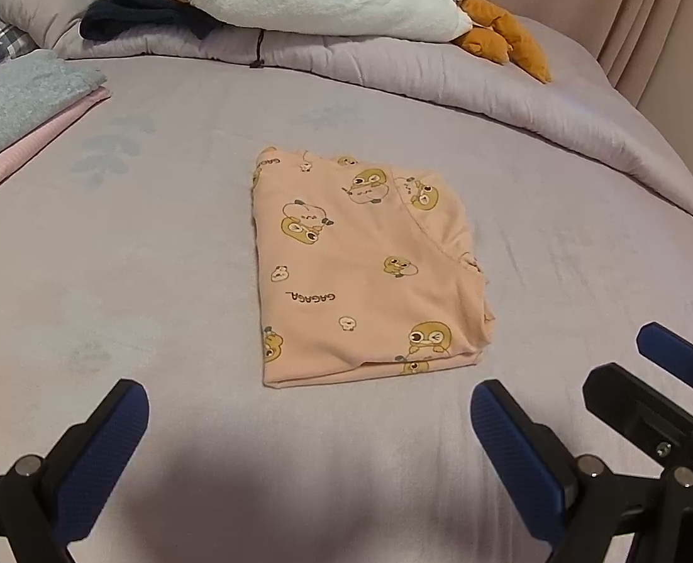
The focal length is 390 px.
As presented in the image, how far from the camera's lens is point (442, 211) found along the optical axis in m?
0.333

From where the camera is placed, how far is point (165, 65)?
51.7 cm

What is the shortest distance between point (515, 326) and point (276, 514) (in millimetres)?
252

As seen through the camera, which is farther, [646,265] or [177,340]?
[646,265]

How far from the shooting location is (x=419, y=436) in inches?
9.72

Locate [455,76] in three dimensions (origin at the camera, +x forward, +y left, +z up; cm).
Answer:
(54.7, -18.3, 32.9)

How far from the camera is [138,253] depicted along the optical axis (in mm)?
292

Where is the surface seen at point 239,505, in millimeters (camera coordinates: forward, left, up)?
(197, 61, -135)

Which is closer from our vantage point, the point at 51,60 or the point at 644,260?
the point at 51,60

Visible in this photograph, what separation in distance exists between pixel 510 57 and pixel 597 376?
0.833 meters

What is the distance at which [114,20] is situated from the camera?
45.5 cm

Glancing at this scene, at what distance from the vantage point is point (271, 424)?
23.4 centimetres

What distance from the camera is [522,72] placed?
666 millimetres

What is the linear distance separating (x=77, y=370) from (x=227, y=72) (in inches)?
19.94

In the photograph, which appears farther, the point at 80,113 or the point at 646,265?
the point at 646,265

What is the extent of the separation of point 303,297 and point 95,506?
0.215 meters

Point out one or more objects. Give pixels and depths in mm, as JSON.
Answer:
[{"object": "peach shirt", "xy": [364, 272], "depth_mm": 298}]

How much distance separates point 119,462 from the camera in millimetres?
79
